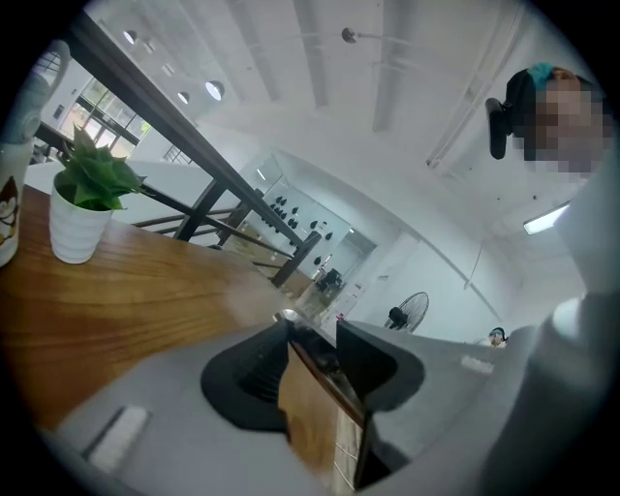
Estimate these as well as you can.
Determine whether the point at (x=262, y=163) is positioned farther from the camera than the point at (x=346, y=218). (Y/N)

N

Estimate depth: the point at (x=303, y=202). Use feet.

13.8

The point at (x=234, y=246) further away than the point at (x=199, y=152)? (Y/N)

Y

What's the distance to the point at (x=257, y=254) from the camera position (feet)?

11.8

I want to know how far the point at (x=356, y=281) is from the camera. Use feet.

10.0

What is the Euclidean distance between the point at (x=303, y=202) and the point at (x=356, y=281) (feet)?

8.7

